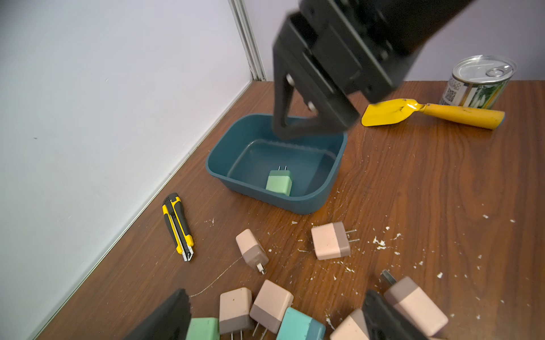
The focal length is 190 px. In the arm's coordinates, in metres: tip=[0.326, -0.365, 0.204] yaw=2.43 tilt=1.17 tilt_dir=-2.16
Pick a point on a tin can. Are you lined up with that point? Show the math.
Tin can: at (477, 85)
Spot straight below the gripper: (312, 325)
Error right in the image ~ 0.296 m
Error up in the image ~ 0.275 m
Image right, in the arm's axes = (cos(yaw), sin(yaw)) = (cos(2.43), sin(2.43)) = (-0.757, 0.653)
Image up, in the arm's axes = (-sin(yaw), cos(yaw)) = (-0.653, -0.757)
Move = error right * image right + error up * image up = 0.296 * (-0.757, 0.653) + 0.275 * (-0.653, -0.757) = (-0.404, -0.015) m
Target = tip + move = (0.326, -0.365) + (-0.404, -0.015) = (-0.078, -0.380) m
Length of the move = sqrt((-0.404)**2 + (-0.015)**2) = 0.404 m
Lined up (within 0.02 m)? 0.404 >= 0.02, so no
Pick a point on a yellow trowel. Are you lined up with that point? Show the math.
Yellow trowel: at (427, 109)
Spot straight below the gripper: (312, 325)
Error right in the image ~ 0.245 m
Error up in the image ~ 0.289 m
Image right, in the arm's axes = (cos(yaw), sin(yaw)) = (cos(2.43), sin(2.43)) = (-0.757, 0.653)
Image up, in the arm's axes = (-sin(yaw), cos(yaw)) = (-0.653, -0.757)
Move = error right * image right + error up * image up = 0.245 * (-0.757, 0.653) + 0.289 * (-0.653, -0.757) = (-0.374, -0.059) m
Target = tip + move = (0.326, -0.365) + (-0.374, -0.059) = (-0.048, -0.424) m
Length of the move = sqrt((-0.374)**2 + (-0.059)**2) = 0.379 m
Lined up (within 0.02 m)? 0.379 >= 0.02, so no
